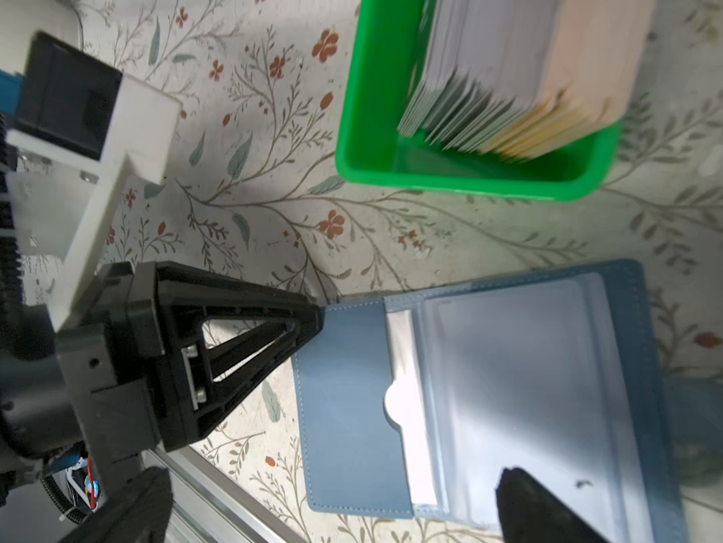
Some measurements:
Q1. How far do I shift left or right to line up with the small green plastic tray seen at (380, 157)? Tell me briefly.
A1. Maybe 2.4 cm to the right.

Q2. Compute the up-down displacement of the small green plastic tray from the gripper's pointing axis in the gripper's frame. Tell me briefly.
A2. A correction of 6.9 cm up.

Q3. fingertips to the small green plastic tray, forward component along the approach axis only? Tell me briefly.
A3. Roughly 11.0 cm ahead of the tips.

